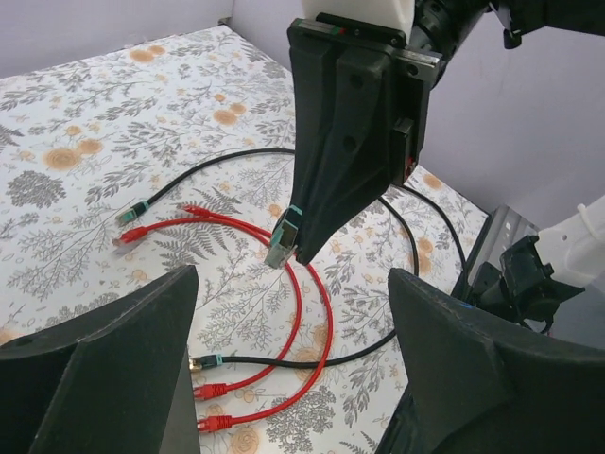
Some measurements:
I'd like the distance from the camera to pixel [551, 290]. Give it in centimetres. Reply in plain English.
The depth of pixel [551, 290] is 44.0 centimetres.
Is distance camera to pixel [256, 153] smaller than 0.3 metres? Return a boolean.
false
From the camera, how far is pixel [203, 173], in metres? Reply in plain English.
In camera coordinates, pixel [203, 173] has a depth of 0.547 metres.
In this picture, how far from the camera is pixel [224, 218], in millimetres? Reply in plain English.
Pixel [224, 218] lies at roughly 505 millimetres from the camera.
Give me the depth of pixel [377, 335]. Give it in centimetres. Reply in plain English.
Pixel [377, 335] appears at a camera distance of 47.7 centimetres.
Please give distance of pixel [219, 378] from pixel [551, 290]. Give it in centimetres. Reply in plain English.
The direct distance between pixel [219, 378] and pixel [551, 290] works out to 39.9 centimetres.
